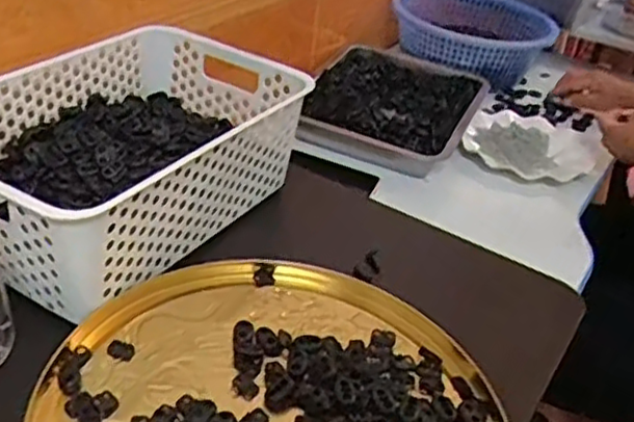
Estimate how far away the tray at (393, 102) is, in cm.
107.5
